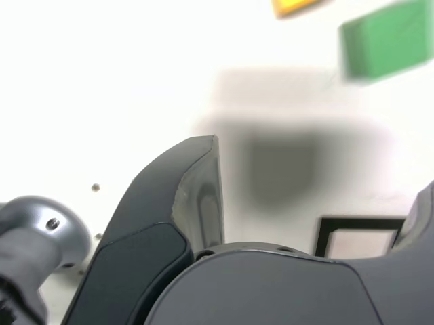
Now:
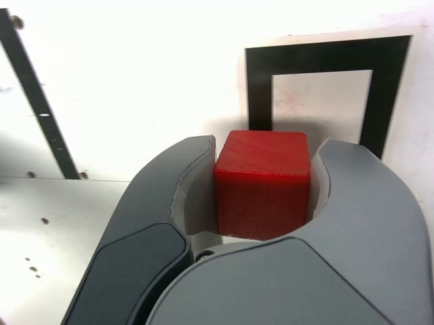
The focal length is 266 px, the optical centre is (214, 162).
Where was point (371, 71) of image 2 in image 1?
[396, 231]
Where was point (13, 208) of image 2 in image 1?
hidden
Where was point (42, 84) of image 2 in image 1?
hidden
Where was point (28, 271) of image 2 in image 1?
out of view
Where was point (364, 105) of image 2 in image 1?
[390, 247]
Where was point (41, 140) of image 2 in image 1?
hidden
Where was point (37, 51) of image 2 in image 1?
hidden
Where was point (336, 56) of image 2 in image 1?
[376, 222]
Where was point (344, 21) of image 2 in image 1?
[383, 206]
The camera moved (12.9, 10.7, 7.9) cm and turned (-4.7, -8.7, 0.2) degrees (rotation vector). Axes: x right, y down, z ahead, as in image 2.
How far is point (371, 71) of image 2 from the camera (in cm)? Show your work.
Same point in image 1: (396, 231)
Lens distortion: small
Without the rotation = (396, 231) rotated by (4.7, 8.7, -0.2) degrees = (458, 215)
Disparity in y = 215 - 71 = 144 px
Pixels from centre = 215 - 162 = 53 px
Depth = (focal length * move down - pixels from centre * move ahead) / disparity = (266 * 10.7 - 53 * 7.9) / 144 = (2846.2 - 418.7) / 144 = 2427.5 / 144 = 16.9 cm
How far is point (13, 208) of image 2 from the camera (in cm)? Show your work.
Same point in image 1: hidden, so can't triangulate
Depth ≈ 31.1 cm
